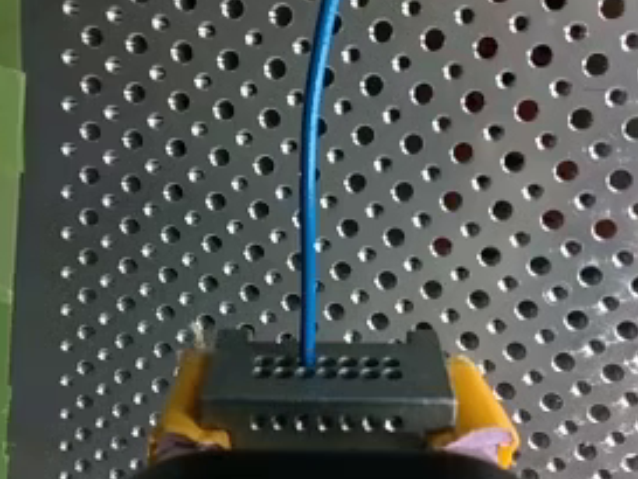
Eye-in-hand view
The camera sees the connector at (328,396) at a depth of 11 centimeters.
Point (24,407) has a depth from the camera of 37 centimeters.
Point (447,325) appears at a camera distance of 31 centimeters.
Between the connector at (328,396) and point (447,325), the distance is 20 centimeters.
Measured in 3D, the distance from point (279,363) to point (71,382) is 27 centimeters.
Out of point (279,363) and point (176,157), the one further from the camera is point (176,157).
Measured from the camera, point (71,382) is 36 centimeters away.
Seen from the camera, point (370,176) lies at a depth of 29 centimeters.
